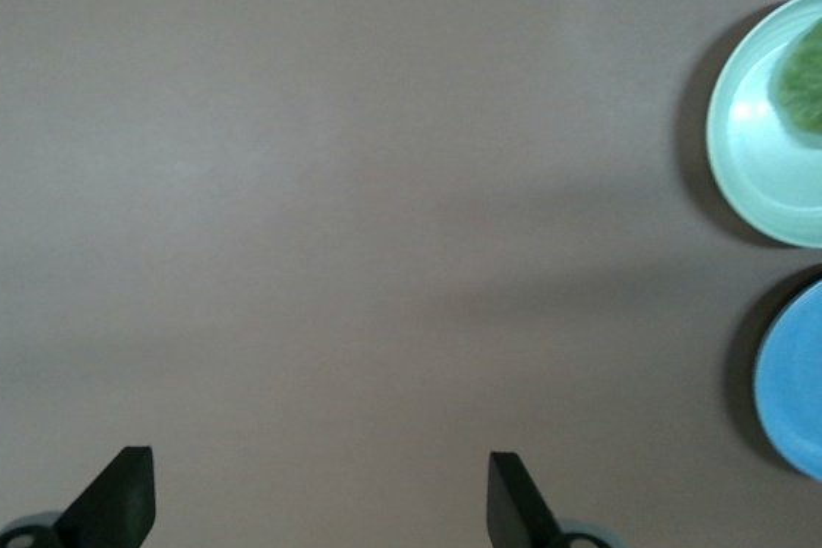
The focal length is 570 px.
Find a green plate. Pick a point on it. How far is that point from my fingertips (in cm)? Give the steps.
Where the fingertips would meet: at (322, 478), depth ≈ 16.4 cm
Green plate: at (765, 161), depth ≈ 45.9 cm
Ahead = object depth - fingertip depth = 45.9 - 16.4 = 29.5 cm
Right of the fingertips ≈ 34.3 cm
Down from the fingertips ≈ -14.6 cm
Total distance = √(ahead² + right² + down²) = √(29.5² + 34.3² + (-14.6)²) = 47.5 cm
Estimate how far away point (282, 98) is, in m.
0.48
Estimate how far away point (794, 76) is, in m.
0.45
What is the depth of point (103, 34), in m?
0.48
